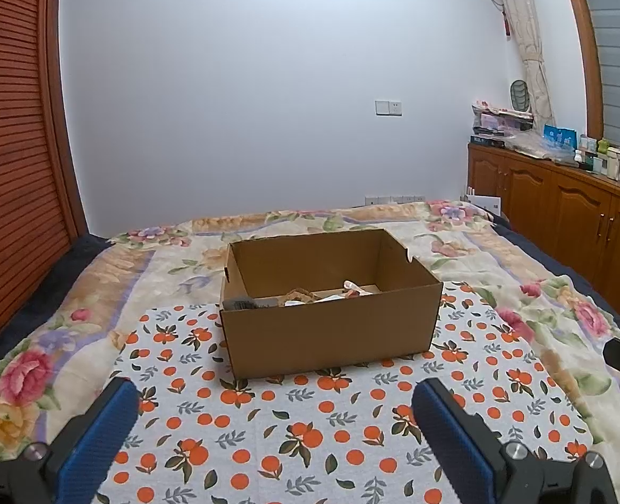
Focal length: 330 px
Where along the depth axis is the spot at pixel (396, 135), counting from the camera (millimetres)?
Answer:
1940 millimetres.
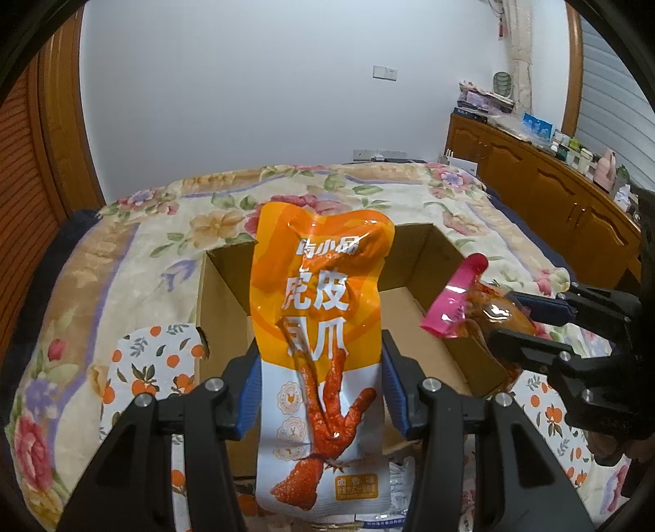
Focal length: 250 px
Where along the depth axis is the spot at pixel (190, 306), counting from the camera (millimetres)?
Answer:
388 millimetres.
